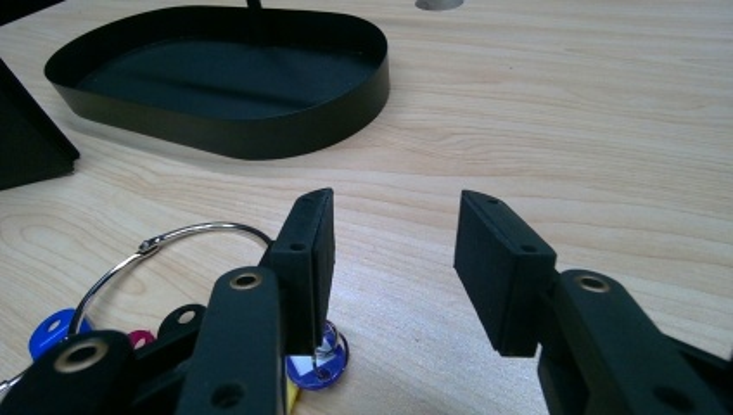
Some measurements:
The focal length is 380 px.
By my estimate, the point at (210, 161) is 24 centimetres from the camera.
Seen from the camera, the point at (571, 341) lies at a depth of 6 centimetres.
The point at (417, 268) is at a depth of 17 centimetres.
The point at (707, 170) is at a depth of 19 centimetres.
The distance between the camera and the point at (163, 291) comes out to 17 centimetres.
